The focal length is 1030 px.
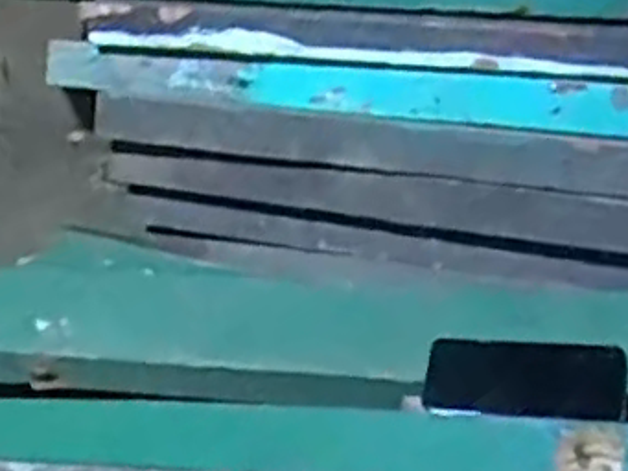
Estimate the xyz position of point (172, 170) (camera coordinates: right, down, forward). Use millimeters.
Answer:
(-152, -71, 1115)

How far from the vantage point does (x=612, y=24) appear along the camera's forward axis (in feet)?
3.186

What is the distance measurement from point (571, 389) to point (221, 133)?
463 millimetres

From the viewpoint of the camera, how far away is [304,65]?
104.2 centimetres

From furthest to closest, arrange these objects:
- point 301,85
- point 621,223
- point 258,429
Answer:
1. point 301,85
2. point 621,223
3. point 258,429

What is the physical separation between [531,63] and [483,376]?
1.080 feet

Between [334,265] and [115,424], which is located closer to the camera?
[115,424]

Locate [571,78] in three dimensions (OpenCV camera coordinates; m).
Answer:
(0.247, -0.151, 0.970)

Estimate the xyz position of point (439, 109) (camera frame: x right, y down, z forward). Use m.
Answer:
(0.125, -0.126, 1.017)

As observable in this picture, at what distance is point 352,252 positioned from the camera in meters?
1.063

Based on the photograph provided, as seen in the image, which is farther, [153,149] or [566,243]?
[153,149]

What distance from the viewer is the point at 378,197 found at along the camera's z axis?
103.1 centimetres

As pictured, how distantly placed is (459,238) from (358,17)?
0.248 metres

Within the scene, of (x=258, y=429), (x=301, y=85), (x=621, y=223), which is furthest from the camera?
(x=301, y=85)

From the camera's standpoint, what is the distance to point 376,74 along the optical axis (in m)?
1.030

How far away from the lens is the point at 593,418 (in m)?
0.774

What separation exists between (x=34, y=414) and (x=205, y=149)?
324mm

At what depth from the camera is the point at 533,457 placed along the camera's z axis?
2.421 ft

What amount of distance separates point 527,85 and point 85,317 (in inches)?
18.76

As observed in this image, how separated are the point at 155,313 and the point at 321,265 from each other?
0.187 meters

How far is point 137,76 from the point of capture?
3.727 feet

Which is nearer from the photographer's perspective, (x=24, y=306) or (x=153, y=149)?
(x=24, y=306)

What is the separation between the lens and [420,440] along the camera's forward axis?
0.793 meters
